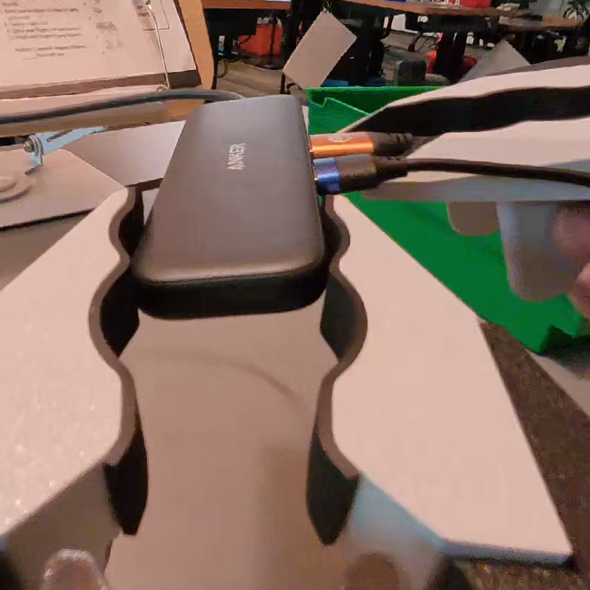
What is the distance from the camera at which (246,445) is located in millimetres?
276

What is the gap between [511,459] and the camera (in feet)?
0.254

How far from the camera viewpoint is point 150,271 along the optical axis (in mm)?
111

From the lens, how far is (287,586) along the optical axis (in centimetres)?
22.2

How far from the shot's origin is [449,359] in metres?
0.091

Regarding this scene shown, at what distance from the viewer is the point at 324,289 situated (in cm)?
11.5

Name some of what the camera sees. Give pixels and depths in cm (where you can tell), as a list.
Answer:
- green bin [434,242]: 43.4 cm
- black USB hub [232,167]: 14.8 cm
- orange plug [337,145]

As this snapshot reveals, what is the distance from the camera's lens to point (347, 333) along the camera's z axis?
10.2 centimetres

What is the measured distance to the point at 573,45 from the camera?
4.654m
